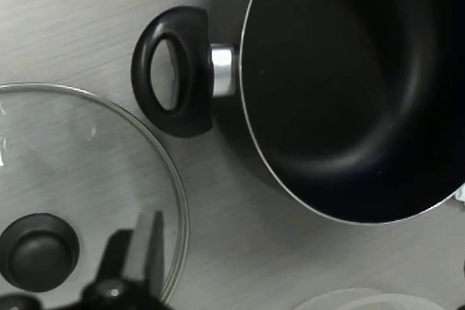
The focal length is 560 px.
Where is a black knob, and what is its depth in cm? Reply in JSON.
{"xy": [36, 251], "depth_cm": 41.5}
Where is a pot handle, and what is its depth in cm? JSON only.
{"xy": [179, 27], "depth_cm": 34.1}
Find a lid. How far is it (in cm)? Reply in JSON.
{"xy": [30, 170], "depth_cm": 42.8}
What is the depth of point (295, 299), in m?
0.530
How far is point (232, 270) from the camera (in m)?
0.500
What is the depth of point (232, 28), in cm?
36.8
